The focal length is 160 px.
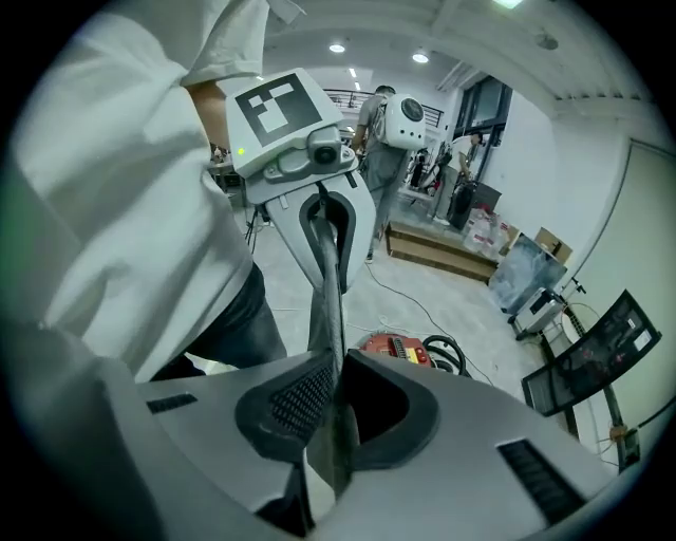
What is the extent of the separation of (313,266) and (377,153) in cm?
133.9

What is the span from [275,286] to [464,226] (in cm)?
285.7

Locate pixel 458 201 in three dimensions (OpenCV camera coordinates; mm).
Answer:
(2107, -1283, 2336)

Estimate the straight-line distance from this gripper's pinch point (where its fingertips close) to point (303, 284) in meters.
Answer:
1.198

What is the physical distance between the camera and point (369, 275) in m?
1.496

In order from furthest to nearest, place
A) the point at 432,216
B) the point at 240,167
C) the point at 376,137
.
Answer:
the point at 432,216
the point at 376,137
the point at 240,167

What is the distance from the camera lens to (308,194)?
0.430ft

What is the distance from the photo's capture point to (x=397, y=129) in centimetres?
81.9

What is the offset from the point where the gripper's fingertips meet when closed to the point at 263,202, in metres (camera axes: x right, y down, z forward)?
(-0.062, -0.115, 0.019)

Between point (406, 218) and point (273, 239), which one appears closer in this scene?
point (273, 239)

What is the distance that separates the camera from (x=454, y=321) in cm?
117.8

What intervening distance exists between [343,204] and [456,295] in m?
1.800

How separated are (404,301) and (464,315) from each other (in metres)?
0.626

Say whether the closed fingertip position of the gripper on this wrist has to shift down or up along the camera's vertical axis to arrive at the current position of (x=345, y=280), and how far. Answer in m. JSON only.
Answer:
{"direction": "up", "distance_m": 0.046}

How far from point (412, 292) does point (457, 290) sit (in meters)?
0.628

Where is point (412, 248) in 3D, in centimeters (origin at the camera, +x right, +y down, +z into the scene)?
(87.3, -29.4, 185.1)

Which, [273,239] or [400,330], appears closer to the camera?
[400,330]

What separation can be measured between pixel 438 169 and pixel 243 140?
3085mm

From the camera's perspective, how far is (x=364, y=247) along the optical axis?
146 mm

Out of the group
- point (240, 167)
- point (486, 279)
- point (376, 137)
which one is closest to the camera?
point (240, 167)

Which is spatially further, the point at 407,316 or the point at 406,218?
the point at 406,218

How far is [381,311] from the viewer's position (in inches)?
47.15

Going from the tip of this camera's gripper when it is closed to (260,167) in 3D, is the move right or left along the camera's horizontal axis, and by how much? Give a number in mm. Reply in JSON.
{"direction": "left", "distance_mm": 63}

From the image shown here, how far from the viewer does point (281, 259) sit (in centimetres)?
146.2

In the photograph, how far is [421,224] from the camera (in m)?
2.151

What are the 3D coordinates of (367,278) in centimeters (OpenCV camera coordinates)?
(23.6, 5.3, 145.5)

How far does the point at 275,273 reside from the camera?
1.319 metres
